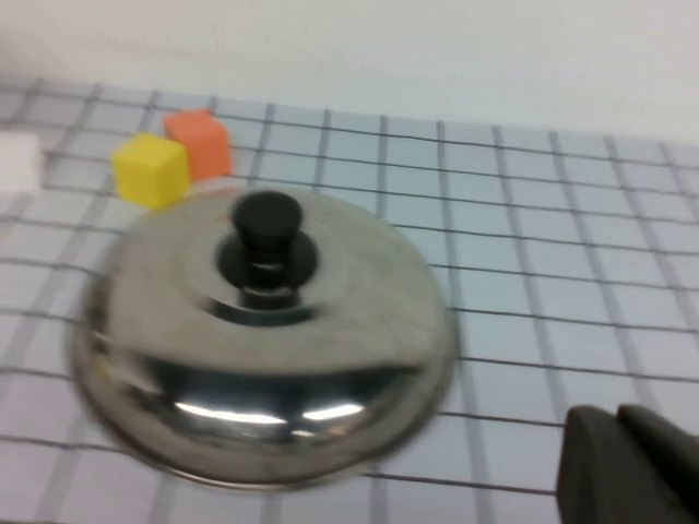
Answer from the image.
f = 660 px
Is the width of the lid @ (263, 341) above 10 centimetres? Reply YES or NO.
YES

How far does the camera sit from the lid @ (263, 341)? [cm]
32.0 centimetres

